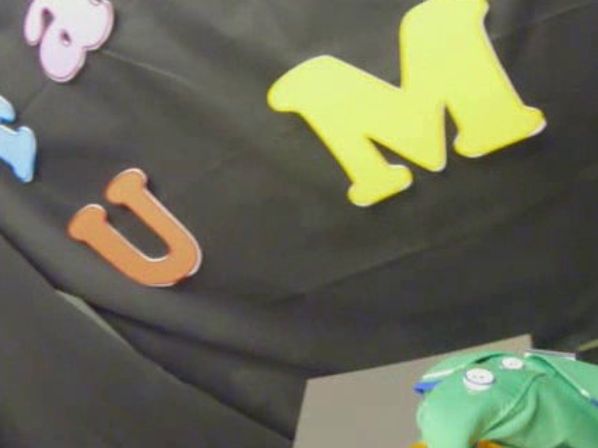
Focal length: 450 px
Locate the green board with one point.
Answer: I don't see the green board anywhere in the frame.
At which pixel can you see the grey board, and how far away, in cm?
Answer: [348, 437], 55.2 cm
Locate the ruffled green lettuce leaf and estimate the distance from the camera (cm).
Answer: I can't find the ruffled green lettuce leaf in this picture.
